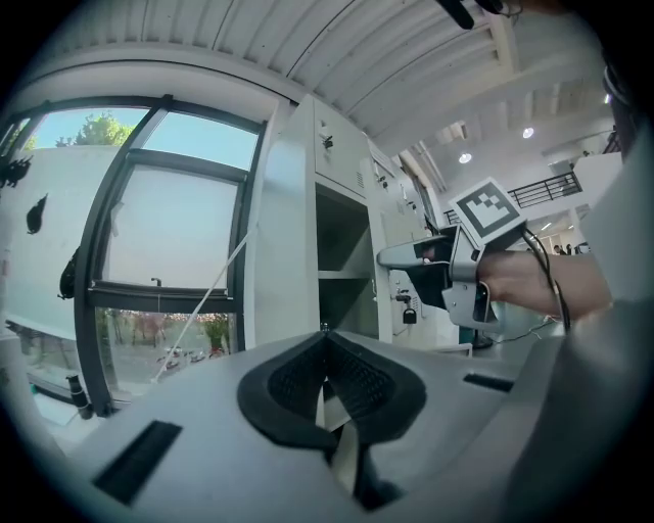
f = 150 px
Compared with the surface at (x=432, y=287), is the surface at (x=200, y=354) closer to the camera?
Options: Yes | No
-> No
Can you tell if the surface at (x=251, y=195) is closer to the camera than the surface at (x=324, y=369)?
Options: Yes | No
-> No
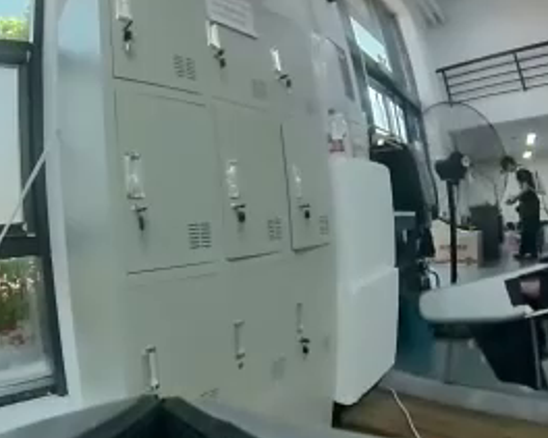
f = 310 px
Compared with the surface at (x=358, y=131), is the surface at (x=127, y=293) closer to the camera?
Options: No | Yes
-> Yes
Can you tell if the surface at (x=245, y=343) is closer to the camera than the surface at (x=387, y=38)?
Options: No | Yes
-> Yes
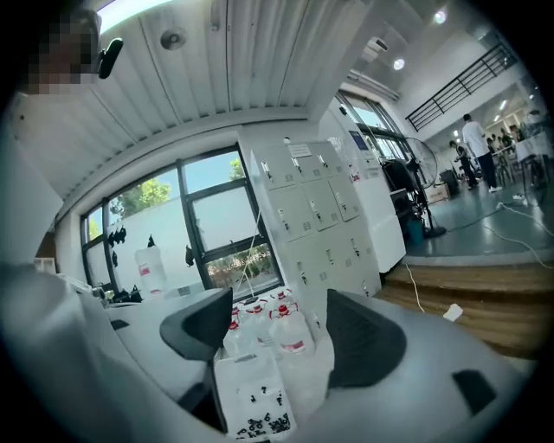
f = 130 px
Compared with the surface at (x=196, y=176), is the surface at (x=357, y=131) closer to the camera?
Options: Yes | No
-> No
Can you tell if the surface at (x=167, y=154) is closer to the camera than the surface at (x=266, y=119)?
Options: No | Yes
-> Yes
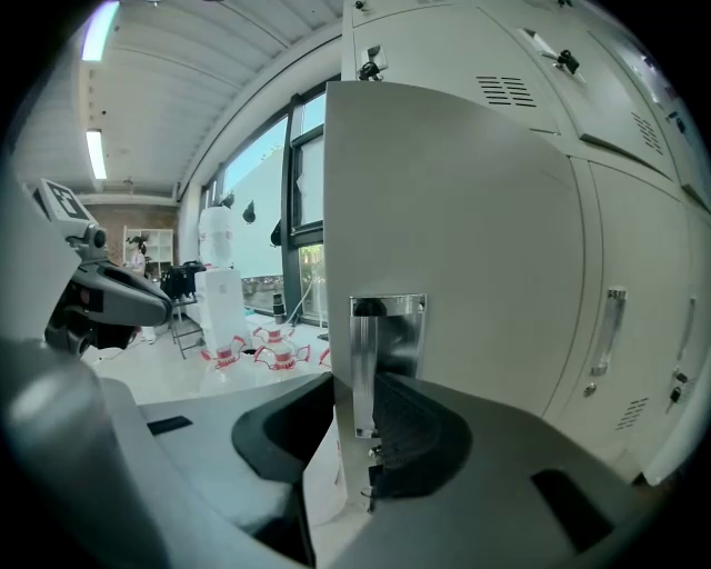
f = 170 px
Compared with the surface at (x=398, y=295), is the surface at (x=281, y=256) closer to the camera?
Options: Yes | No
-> No
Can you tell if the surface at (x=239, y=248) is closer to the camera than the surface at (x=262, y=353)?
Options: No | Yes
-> No
